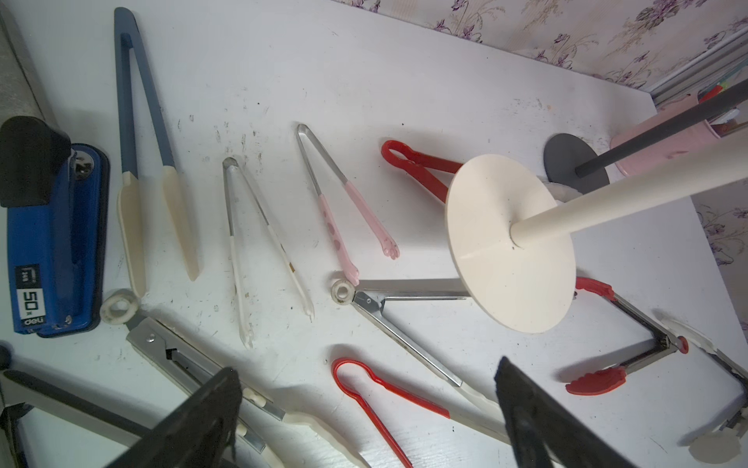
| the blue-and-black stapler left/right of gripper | left |
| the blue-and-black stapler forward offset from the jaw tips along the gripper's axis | 10.5 centimetres |
